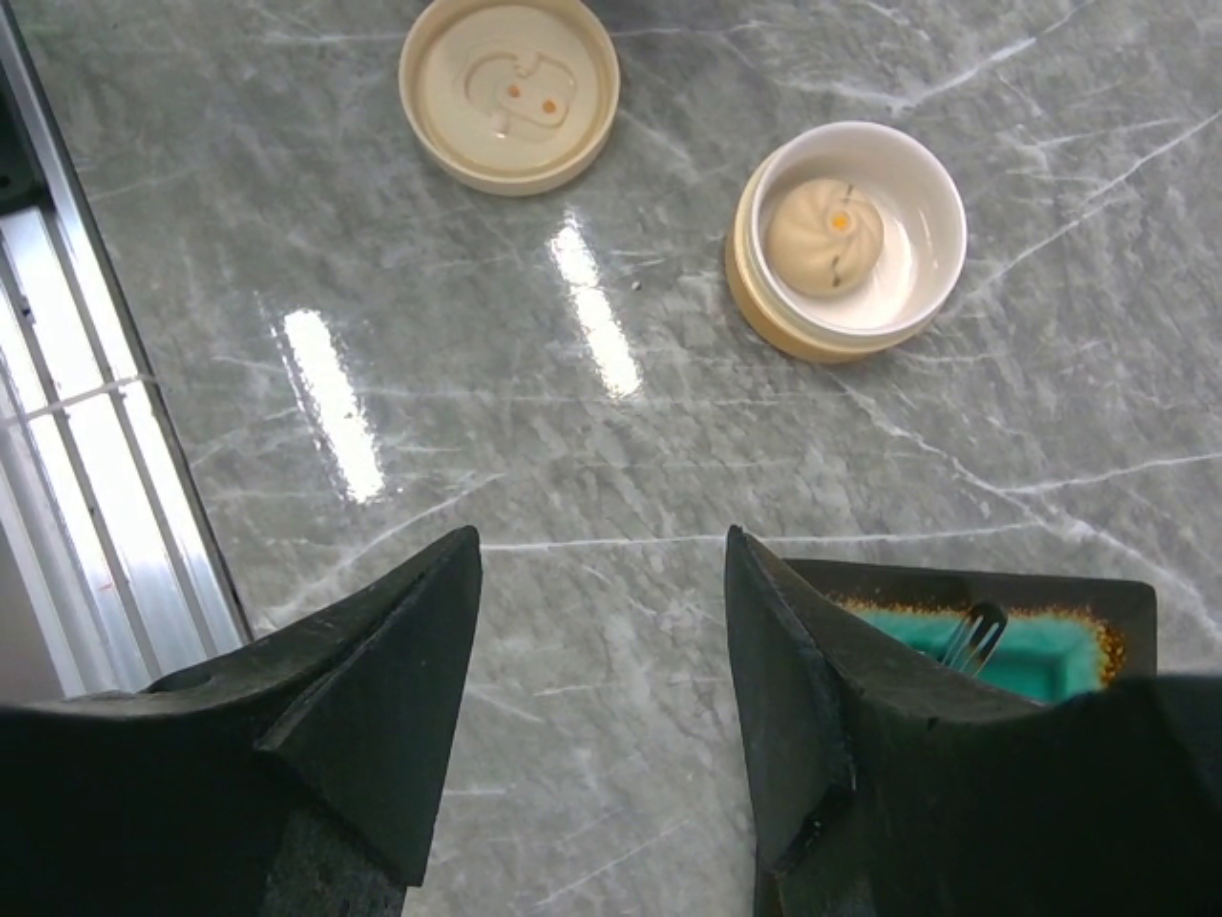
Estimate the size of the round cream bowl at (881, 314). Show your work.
Real size ≈ 12.1 cm
Edge pixels: (758, 330), (932, 156)
Size in the image = √((932 − 758)² + (330 − 156)²) = 246 px
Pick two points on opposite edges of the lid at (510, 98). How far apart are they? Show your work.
Real size ≈ 11.4 cm
Edge pixels: (403, 98), (617, 98)
Size in the image = 617 − 403 = 214 px
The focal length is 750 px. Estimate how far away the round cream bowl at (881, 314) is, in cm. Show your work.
Distance from the camera = focal length × real size ÷ size in the image = 750 × 12.1 ÷ 246 = 36.9 cm
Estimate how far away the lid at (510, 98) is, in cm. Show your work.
Distance from the camera = focal length × real size ÷ size in the image = 750 × 11.4 ÷ 214 = 40.0 cm
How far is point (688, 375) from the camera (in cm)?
41.1
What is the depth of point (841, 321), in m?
0.392
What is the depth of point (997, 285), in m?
0.428
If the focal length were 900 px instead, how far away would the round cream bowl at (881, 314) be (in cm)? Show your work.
Distance from the camera = focal length × real size ÷ size in the image = 900 × 12.1 ÷ 246 = 44.3 cm
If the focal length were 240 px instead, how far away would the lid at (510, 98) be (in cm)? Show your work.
Distance from the camera = focal length × real size ÷ size in the image = 240 × 11.4 ÷ 214 = 12.8 cm
